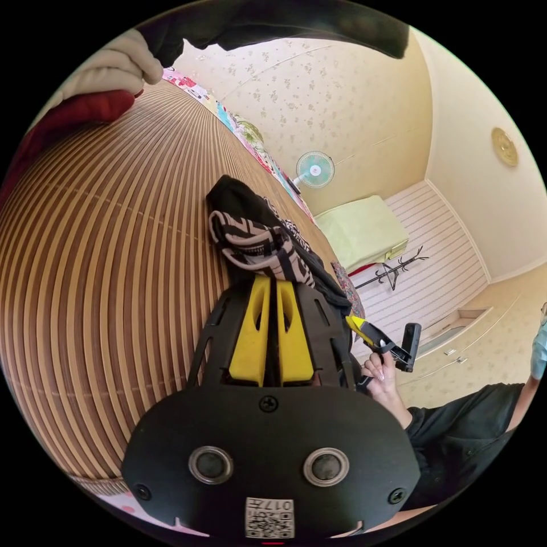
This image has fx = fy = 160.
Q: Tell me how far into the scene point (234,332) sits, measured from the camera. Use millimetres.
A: 77
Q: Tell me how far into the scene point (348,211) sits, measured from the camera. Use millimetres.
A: 2036
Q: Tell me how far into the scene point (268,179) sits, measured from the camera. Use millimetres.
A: 574
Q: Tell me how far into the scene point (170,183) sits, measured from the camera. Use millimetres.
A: 112
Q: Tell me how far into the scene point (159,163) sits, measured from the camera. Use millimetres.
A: 105
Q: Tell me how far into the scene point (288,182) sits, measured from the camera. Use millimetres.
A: 1289
